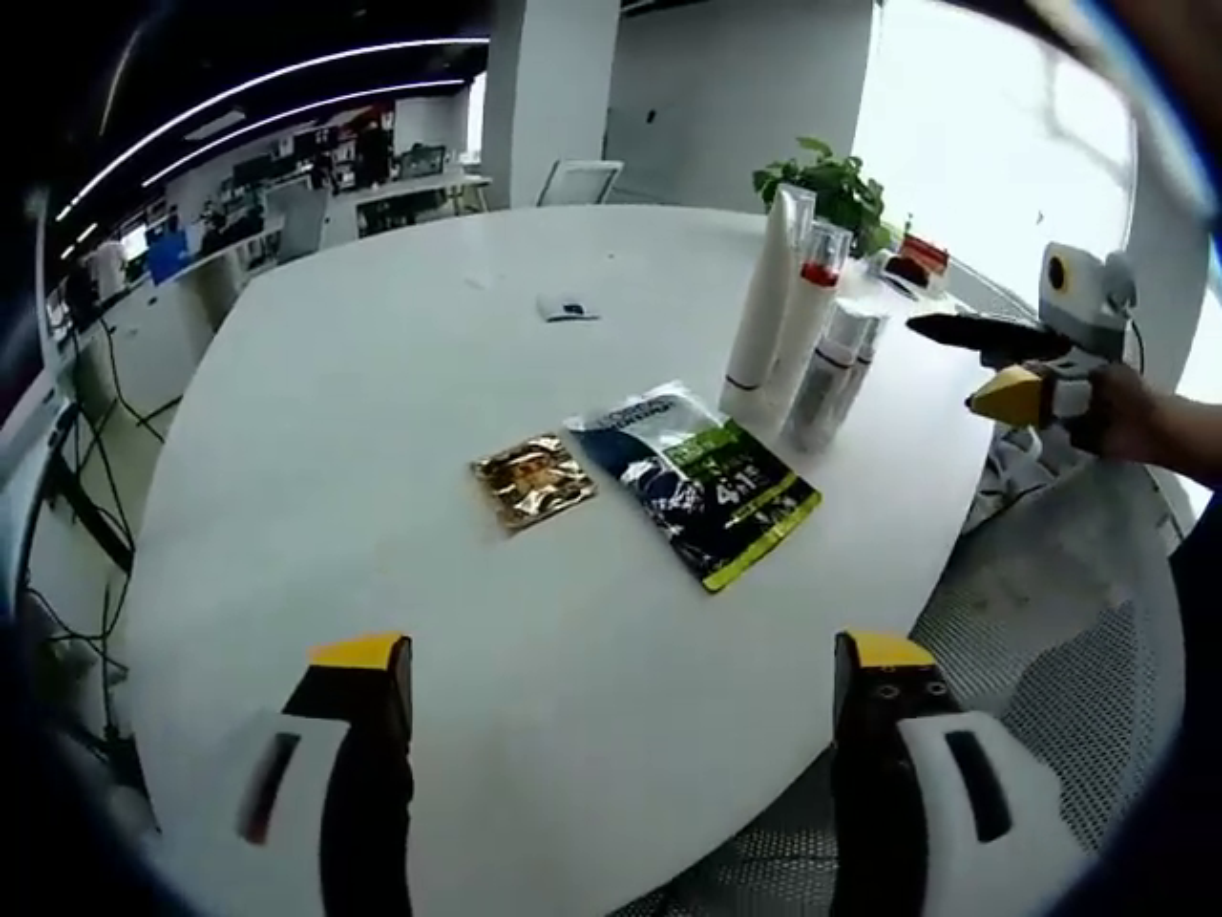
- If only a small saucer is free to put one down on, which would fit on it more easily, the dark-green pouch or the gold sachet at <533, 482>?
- The gold sachet.
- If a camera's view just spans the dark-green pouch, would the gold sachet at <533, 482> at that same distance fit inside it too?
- Yes.
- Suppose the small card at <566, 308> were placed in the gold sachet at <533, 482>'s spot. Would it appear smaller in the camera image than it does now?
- No.
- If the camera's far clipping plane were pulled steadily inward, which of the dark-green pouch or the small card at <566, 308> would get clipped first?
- The small card.
